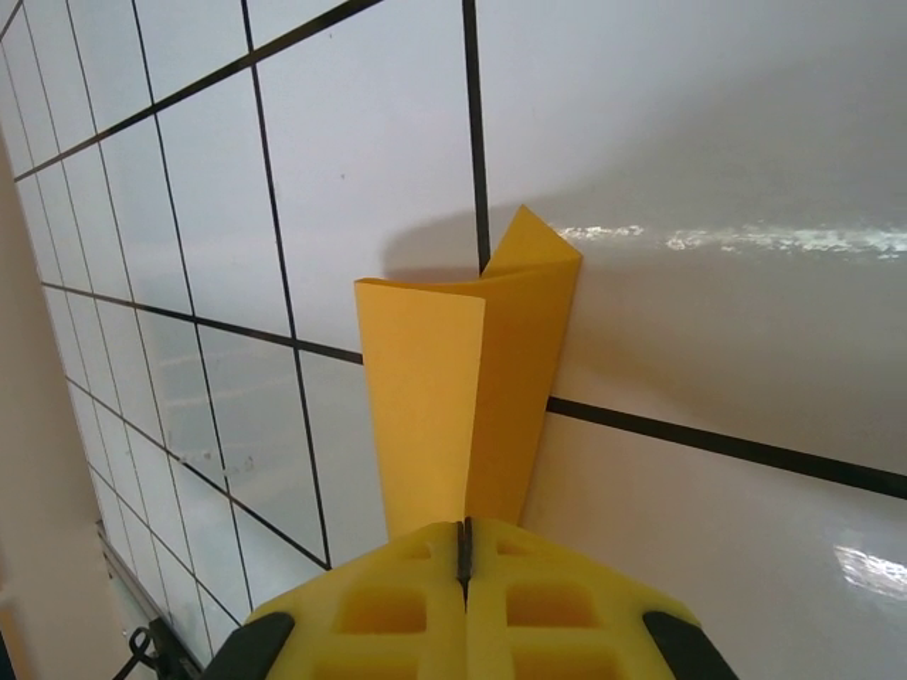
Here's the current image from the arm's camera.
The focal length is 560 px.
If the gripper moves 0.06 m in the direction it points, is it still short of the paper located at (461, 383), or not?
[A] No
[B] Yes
A
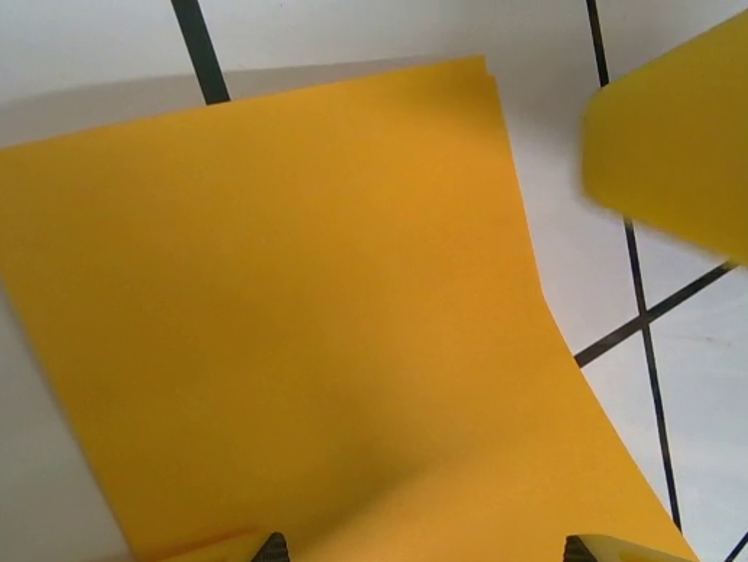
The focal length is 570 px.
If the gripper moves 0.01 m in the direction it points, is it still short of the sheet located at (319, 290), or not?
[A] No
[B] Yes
B
